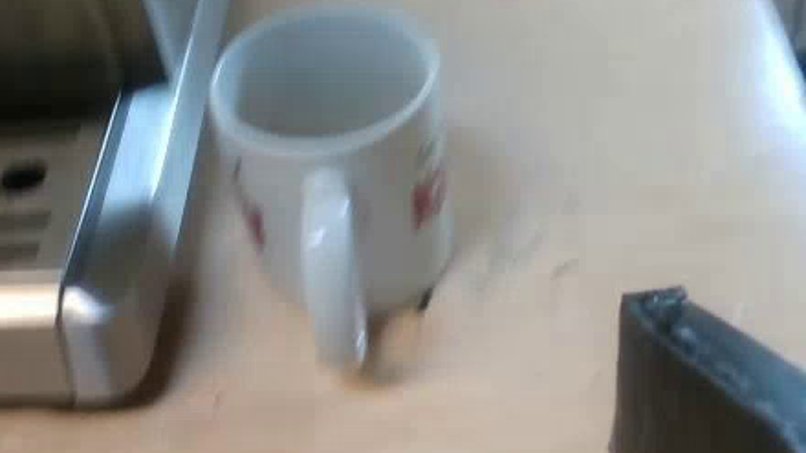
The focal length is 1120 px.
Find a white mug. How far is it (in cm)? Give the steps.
Pixel: (326, 116)
Endpoints: (317, 5), (348, 367)
Apparent size = √((348 − 317)² + (367 − 5)²) = 363 px
Actual size ≈ 13.7 cm
Depth = focal length × actual size / apparent size = 1120 × 13.7 / 363 = 42.3 cm
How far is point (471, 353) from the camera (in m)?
0.410
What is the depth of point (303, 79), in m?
0.439
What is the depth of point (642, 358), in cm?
10.2
